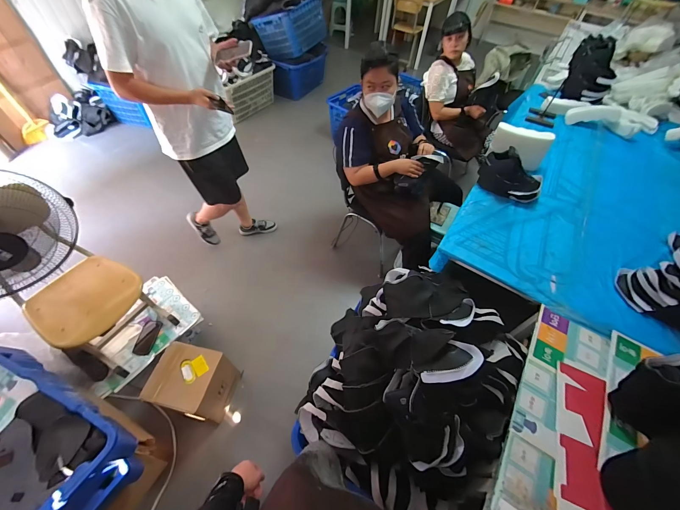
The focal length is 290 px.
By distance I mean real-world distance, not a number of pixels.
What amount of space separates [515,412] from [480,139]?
191.5cm

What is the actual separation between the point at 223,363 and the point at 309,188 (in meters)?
1.326

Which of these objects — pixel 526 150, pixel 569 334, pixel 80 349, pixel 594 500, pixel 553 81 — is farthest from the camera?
pixel 553 81

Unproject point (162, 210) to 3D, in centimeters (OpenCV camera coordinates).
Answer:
(-139.8, -34.8, 227.2)

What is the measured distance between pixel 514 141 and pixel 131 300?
5.799ft

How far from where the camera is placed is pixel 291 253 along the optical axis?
223.3cm

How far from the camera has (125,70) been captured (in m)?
1.039

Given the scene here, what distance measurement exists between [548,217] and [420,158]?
0.654 m

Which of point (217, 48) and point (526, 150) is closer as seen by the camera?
point (217, 48)

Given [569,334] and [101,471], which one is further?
[569,334]

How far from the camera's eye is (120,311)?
113.8 centimetres

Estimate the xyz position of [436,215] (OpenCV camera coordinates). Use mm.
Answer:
(573, -234, 1712)

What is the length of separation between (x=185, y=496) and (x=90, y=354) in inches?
30.53

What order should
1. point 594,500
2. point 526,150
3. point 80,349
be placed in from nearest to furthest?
1. point 594,500
2. point 80,349
3. point 526,150

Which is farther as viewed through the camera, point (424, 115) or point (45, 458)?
point (424, 115)

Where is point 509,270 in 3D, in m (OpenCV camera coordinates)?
(0.668, 0.061, 1.136)

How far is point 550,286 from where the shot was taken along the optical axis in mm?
1078

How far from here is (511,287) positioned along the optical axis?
1.121 m

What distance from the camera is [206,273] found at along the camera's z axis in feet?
7.182

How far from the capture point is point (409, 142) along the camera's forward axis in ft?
5.172

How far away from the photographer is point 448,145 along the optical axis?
7.049ft

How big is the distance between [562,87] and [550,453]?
2238mm

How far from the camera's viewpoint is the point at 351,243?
194.4 centimetres
